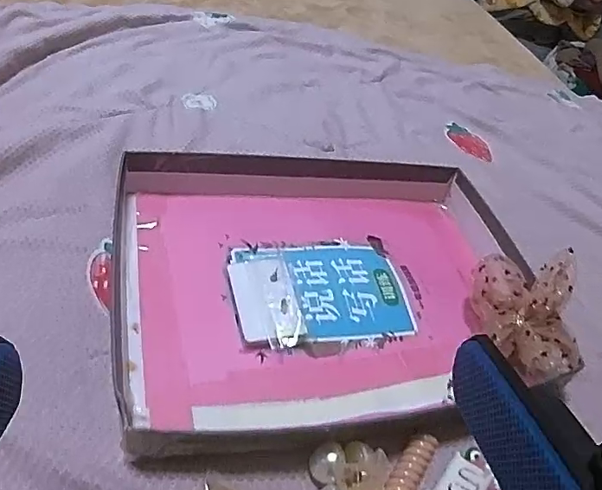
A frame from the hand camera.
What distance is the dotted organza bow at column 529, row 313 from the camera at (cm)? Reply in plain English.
The camera's distance to the dotted organza bow at column 529, row 313 comes out to 35.9 centimeters.
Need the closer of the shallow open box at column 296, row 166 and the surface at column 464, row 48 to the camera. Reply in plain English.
Of the shallow open box at column 296, row 166 and the surface at column 464, row 48, the camera is closer to the shallow open box at column 296, row 166.
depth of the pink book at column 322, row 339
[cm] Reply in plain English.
The pink book at column 322, row 339 appears at a camera distance of 34.6 centimeters.
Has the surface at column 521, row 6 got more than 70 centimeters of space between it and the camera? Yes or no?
yes
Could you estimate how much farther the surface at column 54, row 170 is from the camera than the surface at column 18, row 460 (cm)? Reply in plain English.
The additional distance from the camera to the surface at column 54, row 170, beyond the surface at column 18, row 460, is 15.4 centimeters.
